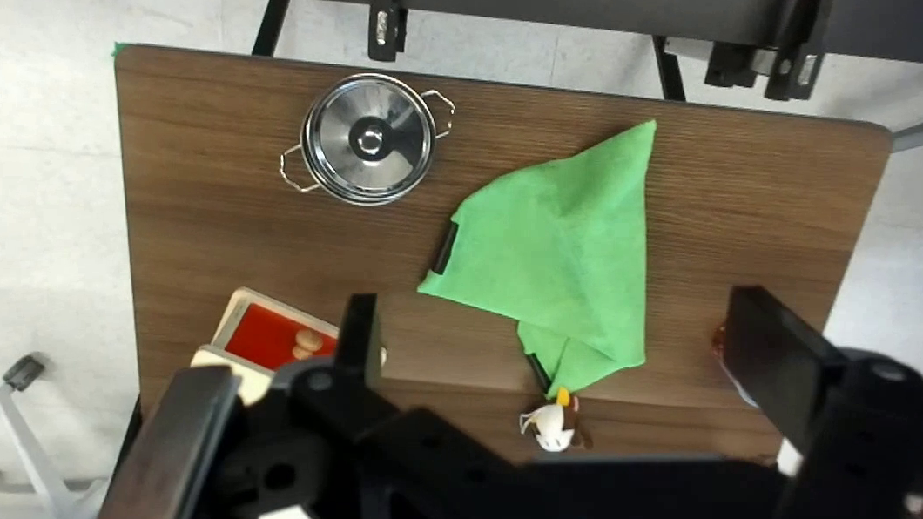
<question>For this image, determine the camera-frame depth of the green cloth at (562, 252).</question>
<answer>0.510 m</answer>
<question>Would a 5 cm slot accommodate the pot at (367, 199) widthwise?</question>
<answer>nope</answer>
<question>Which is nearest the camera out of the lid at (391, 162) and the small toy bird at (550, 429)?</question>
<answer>the lid</answer>
